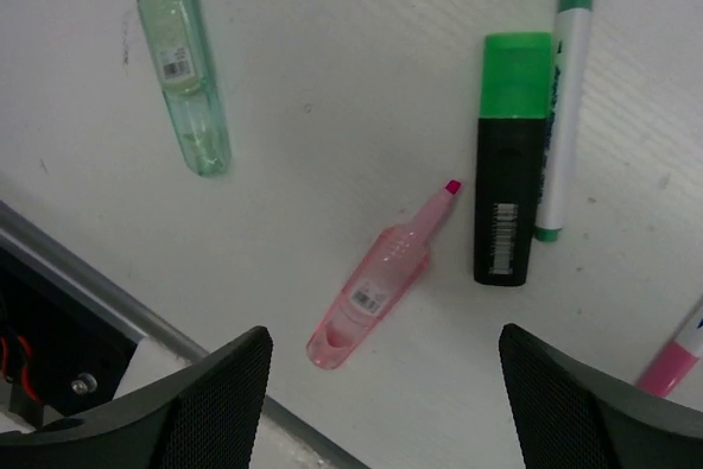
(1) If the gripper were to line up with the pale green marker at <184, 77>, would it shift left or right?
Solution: Left, as far as I can tell.
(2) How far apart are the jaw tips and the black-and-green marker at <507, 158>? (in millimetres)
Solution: 92 millimetres, roughly.
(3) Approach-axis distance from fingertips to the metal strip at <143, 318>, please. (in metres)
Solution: About 0.069 metres along the axis.
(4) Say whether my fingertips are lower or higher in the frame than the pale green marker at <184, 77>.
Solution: The fingertips are lower in the frame.
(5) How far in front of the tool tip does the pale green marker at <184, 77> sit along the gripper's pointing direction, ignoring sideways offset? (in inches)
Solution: The pale green marker at <184, 77>: 4.9 inches.
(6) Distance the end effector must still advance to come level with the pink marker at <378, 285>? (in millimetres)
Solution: I'd say 59 millimetres.
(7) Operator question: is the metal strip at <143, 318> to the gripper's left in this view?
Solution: Yep
